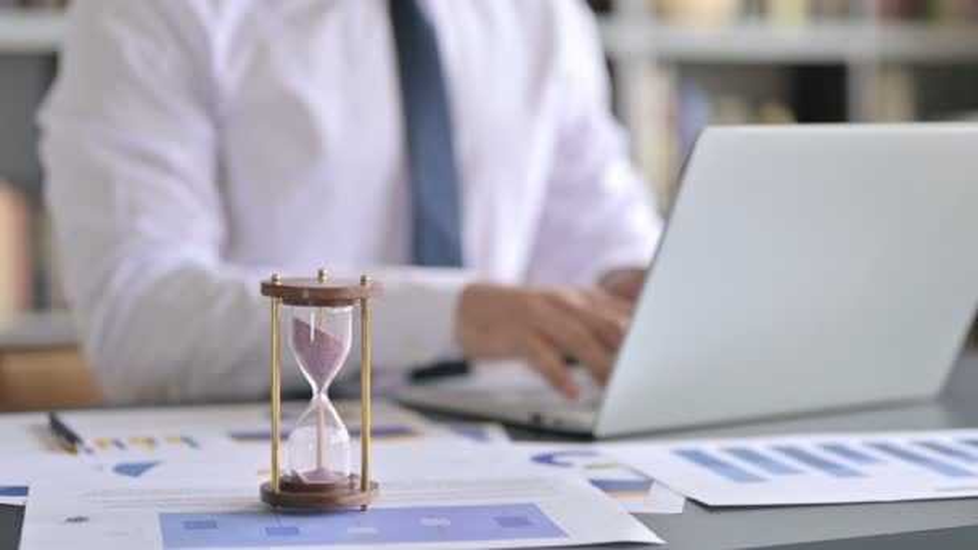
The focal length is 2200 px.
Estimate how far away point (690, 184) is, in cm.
145.3
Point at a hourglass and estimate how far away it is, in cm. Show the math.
Pixel: (319, 369)
Opposite edges: (319, 507), (322, 269)
Apparent span = sqrt((322 - 319)**2 + (507 - 269)**2) = 238 px
True span ~ 14.0 cm
Depth = focal length * true span / apparent span = 2200 * 14.0 / 238 = 129.4 cm
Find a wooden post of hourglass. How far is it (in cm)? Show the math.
Pixel: (364, 389)
Opposite edges: (364, 508), (365, 275)
Apparent span = sqrt((365 - 364)**2 + (508 - 275)**2) = 233 px
True span ~ 13.9 cm
Depth = focal length * true span / apparent span = 2200 * 13.9 / 233 = 131.2 cm
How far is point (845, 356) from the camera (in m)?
1.70
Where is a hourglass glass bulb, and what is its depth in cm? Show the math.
Pixel: (320, 415)
Opposite edges: (319, 483), (322, 307)
Apparent span = sqrt((322 - 319)**2 + (483 - 307)**2) = 176 px
True span ~ 10.4 cm
Depth = focal length * true span / apparent span = 2200 * 10.4 / 176 = 130.0 cm
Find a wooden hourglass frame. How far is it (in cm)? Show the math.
Pixel: (319, 298)
Opposite edges: (319, 507), (322, 269)
Apparent span = sqrt((322 - 319)**2 + (507 - 269)**2) = 238 px
True span ~ 13.9 cm
Depth = focal length * true span / apparent span = 2200 * 13.9 / 238 = 128.5 cm
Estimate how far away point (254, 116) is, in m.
2.03
